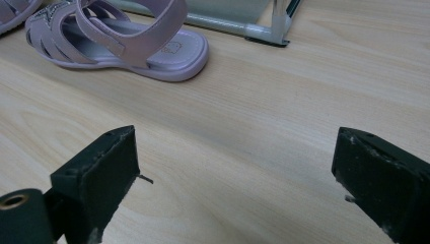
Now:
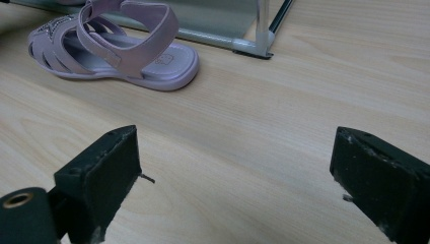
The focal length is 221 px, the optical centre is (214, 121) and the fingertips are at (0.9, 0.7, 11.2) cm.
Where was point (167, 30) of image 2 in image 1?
[175, 15]
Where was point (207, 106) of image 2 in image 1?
[218, 98]
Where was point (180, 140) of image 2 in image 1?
[189, 136]
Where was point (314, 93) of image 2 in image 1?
[336, 84]
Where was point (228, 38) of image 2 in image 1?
[240, 23]
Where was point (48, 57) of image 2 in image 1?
[46, 45]
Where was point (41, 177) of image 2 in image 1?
[43, 174]
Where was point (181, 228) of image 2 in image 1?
[191, 231]
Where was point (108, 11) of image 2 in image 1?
out of view
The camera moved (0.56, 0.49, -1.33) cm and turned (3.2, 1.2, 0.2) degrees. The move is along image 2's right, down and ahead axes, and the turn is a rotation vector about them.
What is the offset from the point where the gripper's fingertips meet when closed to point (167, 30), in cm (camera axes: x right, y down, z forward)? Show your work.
Match in image 1: (175, 15)
Lens distortion: small
With the camera's turn undone = (175, 15) rotated by (-3.2, -1.2, -0.2) degrees = (171, 30)
Parallax in x = 171 - 167 = 4 px, too small to triangulate
Depth ≈ 16.5 cm
Right of the camera = (x - centre x) × depth / focal length = (167 - 214) × 16.5 / 221 = -3.5 cm
Down from the camera = (y - centre y) × depth / focal length = (30 - 121) × 16.5 / 221 = -6.8 cm
Offset = (right, down, depth) - fingertips = (-3.5, -6.8, 16.5) - (0.9, 0.7, 11.2) = (-4.4, -7.5, 5.3) cm
If I closed now, would that point be between the fingertips? no
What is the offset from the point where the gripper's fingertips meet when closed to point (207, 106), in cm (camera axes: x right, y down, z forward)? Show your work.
Match in image 1: (218, 98)
Lens distortion: small
With the camera's turn undone = (218, 98) rotated by (-3.2, -1.2, -0.2) degrees = (213, 110)
Parallax in x = 213 - 207 = 6 px, too small to triangulate
Depth ≈ 18.6 cm
Right of the camera = (x - centre x) × depth / focal length = (207 - 214) × 18.6 / 221 = -0.6 cm
Down from the camera = (y - centre y) × depth / focal length = (106 - 121) × 18.6 / 221 = -1.3 cm
Offset = (right, down, depth) - fingertips = (-0.6, -1.3, 18.6) - (0.9, 0.7, 11.2) = (-1.5, -2.0, 7.4) cm
If I closed now, would that point be between the fingertips? no
